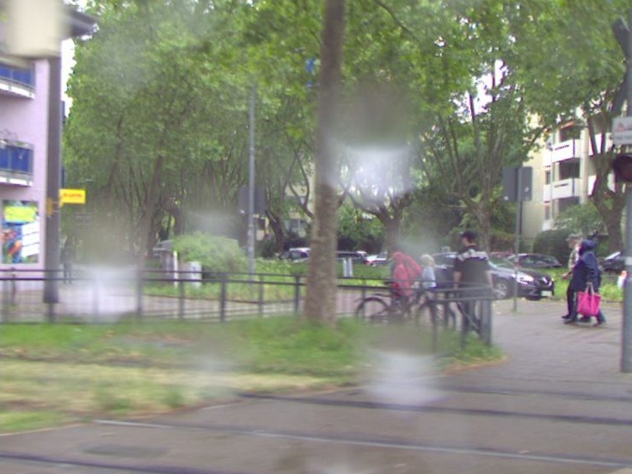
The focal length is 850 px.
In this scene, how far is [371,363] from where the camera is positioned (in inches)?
422

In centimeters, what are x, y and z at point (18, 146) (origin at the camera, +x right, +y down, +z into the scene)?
(-935, -274, 2588)

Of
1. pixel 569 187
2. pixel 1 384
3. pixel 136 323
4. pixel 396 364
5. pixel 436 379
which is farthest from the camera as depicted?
pixel 569 187

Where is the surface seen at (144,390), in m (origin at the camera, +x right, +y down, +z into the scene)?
(-1.65, 1.41, 8.02)

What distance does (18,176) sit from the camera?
25.9 m

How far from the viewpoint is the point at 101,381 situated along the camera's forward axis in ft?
26.7

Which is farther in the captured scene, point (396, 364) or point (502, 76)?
point (502, 76)

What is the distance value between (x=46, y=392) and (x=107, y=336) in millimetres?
4742

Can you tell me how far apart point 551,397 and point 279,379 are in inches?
109

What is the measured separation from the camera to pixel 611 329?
16.2 m

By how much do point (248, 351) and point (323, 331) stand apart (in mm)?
1456

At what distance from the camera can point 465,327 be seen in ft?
43.1

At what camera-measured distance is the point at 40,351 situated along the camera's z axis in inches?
446

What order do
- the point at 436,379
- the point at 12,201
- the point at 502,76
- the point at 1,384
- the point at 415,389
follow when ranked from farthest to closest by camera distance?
the point at 502,76
the point at 12,201
the point at 436,379
the point at 415,389
the point at 1,384

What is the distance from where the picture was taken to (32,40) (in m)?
4.16

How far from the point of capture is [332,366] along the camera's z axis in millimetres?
10443

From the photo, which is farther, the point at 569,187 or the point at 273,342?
the point at 569,187

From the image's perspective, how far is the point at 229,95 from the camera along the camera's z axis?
31.8 meters

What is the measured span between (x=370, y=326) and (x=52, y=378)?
5674 millimetres

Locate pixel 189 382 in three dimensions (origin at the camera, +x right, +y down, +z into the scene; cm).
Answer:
(-134, 148, 889)

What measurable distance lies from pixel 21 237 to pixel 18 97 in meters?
4.30

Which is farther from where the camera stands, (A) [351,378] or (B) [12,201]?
(B) [12,201]

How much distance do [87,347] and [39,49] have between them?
7.95m
